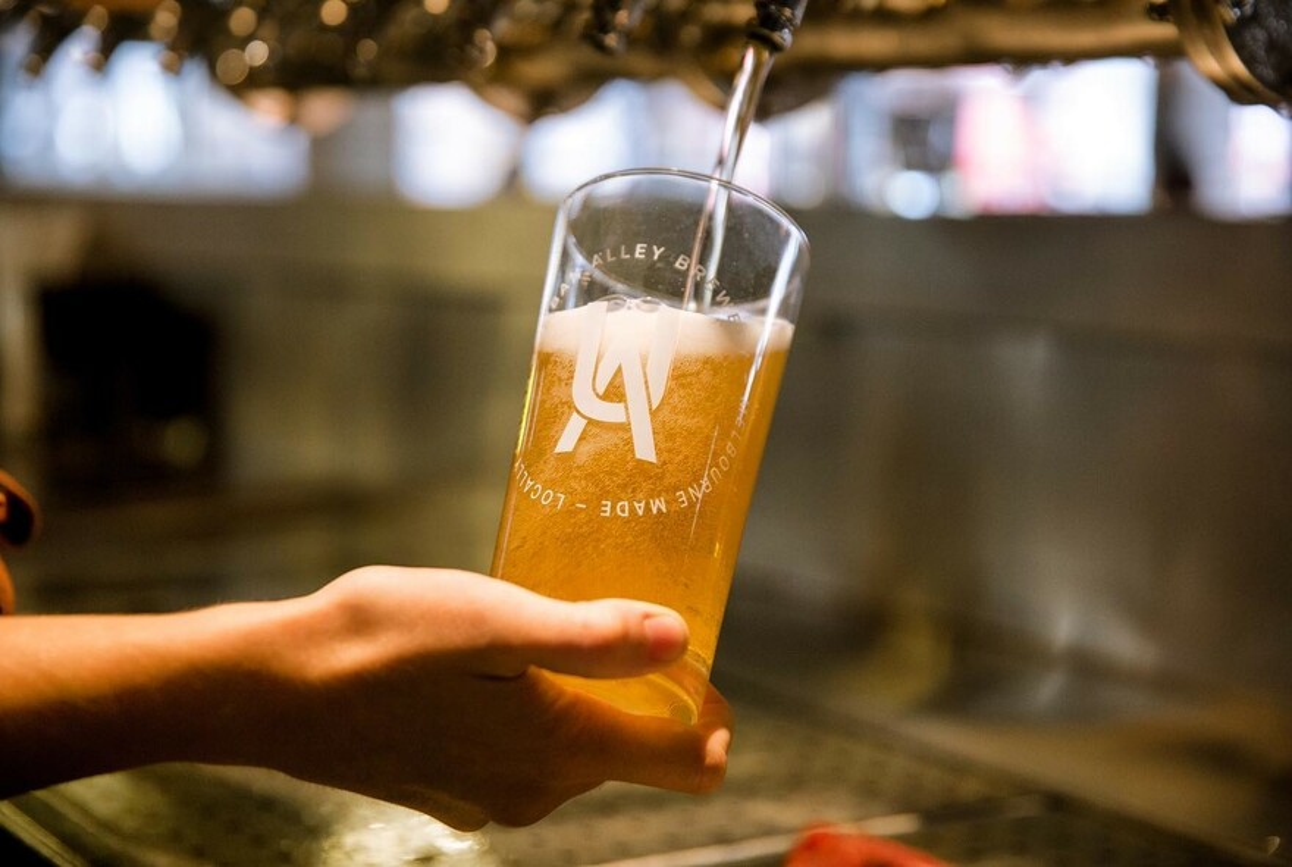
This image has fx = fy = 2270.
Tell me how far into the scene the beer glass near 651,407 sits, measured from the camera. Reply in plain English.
From the lens, the beer glass near 651,407 is about 62.1 centimeters away.

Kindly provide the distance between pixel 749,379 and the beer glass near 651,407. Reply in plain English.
Taking depth into account, pixel 749,379 and the beer glass near 651,407 are 3.4 centimeters apart.

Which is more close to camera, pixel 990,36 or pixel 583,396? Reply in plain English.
Of pixel 583,396 and pixel 990,36, the one nearer the lens is pixel 583,396.

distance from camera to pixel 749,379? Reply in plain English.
Pixel 749,379 lies at roughly 63.9 centimeters from the camera.

